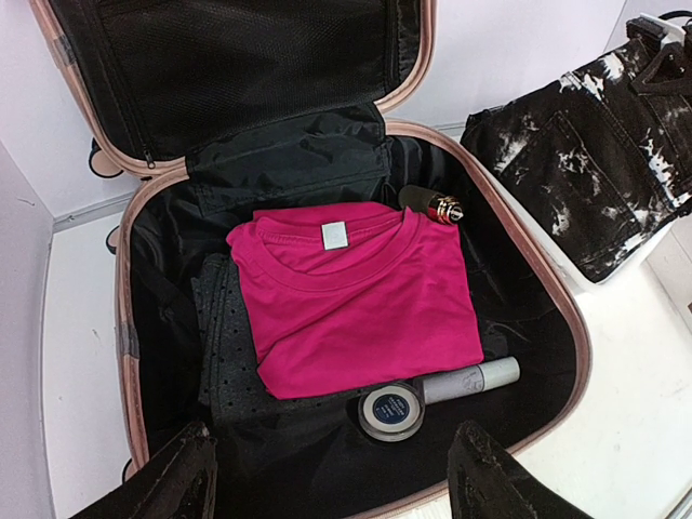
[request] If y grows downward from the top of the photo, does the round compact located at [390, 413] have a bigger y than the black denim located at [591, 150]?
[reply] yes
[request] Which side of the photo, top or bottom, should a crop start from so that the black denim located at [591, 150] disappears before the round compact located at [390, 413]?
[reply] top
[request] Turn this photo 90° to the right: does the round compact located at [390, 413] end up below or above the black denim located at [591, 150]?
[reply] above
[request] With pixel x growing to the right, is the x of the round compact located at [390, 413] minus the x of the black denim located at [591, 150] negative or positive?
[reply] negative
